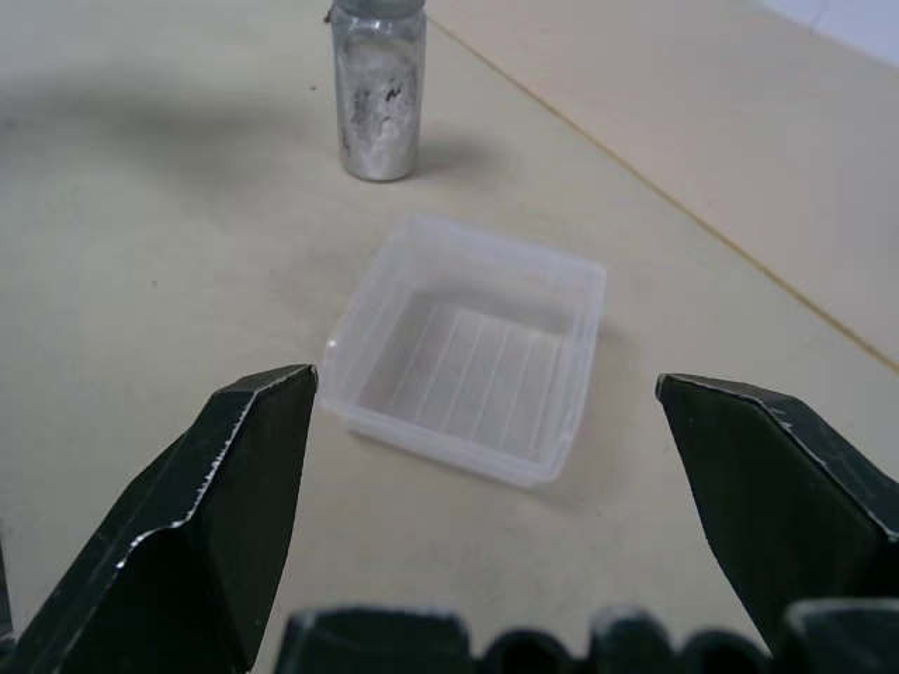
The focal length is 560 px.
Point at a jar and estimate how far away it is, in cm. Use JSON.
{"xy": [379, 34], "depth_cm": 28.2}
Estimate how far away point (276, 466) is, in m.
0.080
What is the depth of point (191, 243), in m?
0.306
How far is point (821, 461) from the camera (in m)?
0.064
